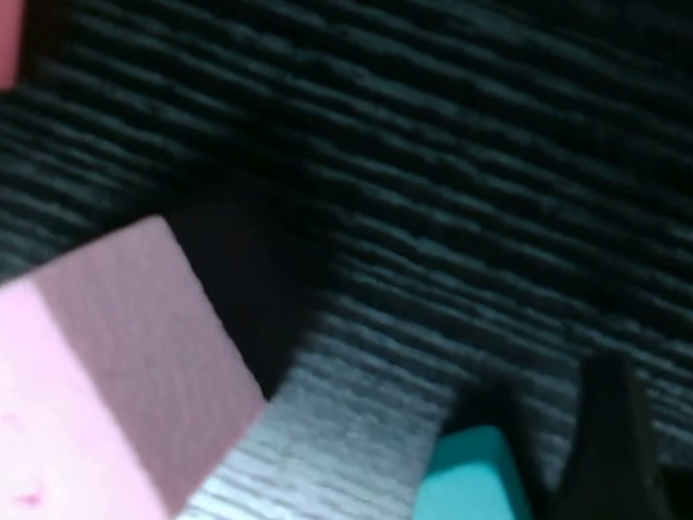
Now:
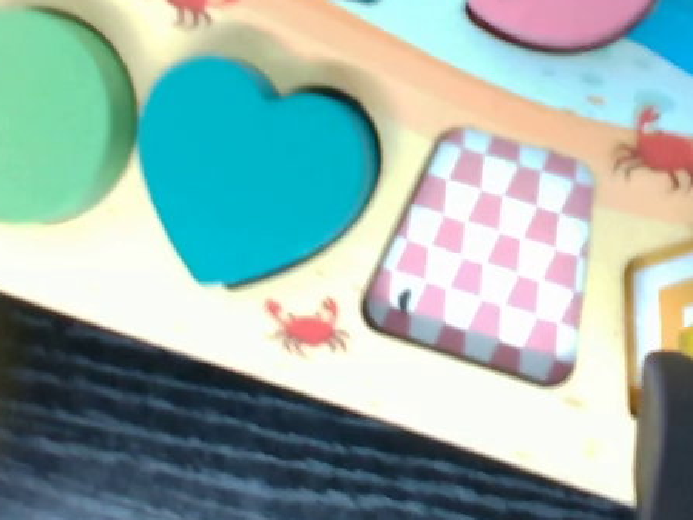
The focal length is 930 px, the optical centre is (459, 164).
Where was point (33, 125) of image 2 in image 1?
out of view
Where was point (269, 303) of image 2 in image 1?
out of view
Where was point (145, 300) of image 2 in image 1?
out of view
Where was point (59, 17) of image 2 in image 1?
out of view
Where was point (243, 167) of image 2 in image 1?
out of view
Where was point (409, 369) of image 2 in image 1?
out of view
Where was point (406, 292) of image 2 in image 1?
out of view
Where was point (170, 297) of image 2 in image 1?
out of view
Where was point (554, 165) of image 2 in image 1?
out of view
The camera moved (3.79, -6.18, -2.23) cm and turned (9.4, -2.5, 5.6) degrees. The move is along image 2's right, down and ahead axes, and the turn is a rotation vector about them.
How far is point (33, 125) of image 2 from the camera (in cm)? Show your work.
Match in image 1: out of view, so can't triangulate
Estimated depth ≈ 9.7 cm
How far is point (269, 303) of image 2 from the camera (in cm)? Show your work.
Match in image 1: out of view, so can't triangulate
Estimated depth ≈ 9.9 cm
